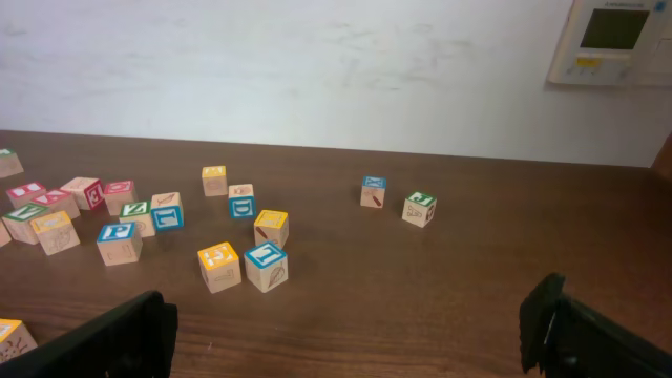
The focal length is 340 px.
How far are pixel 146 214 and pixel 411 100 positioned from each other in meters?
0.441

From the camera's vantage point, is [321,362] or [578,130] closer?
[321,362]

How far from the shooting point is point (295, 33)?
21.36 inches

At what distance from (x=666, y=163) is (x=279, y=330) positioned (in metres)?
0.731

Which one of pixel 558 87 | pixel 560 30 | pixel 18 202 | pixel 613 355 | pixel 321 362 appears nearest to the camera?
pixel 613 355

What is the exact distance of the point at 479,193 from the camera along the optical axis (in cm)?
51.4

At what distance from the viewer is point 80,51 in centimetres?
56.9

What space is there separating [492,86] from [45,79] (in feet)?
2.549

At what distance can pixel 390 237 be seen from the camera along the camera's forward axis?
0.409 m

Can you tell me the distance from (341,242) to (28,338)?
28.4 cm

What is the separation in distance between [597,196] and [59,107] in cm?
93.2

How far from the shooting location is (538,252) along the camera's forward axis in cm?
39.6

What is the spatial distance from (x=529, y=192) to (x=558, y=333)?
508mm

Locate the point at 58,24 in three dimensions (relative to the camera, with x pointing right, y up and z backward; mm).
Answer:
(-447, 265, -549)

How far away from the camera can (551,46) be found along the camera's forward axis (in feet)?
1.757

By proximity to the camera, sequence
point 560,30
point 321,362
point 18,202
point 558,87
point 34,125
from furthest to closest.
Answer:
point 34,125 → point 558,87 → point 560,30 → point 18,202 → point 321,362

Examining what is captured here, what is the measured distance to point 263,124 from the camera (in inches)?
24.48

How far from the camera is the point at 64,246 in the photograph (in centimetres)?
36.3

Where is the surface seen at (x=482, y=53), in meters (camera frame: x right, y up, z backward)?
(0.240, 0.217, -0.545)

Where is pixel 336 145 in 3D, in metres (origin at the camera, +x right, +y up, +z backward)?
(0.007, 0.079, -0.636)

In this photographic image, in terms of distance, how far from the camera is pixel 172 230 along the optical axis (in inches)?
15.80

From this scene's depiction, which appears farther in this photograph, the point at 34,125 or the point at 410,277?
the point at 34,125

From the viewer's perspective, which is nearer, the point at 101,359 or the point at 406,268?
the point at 101,359
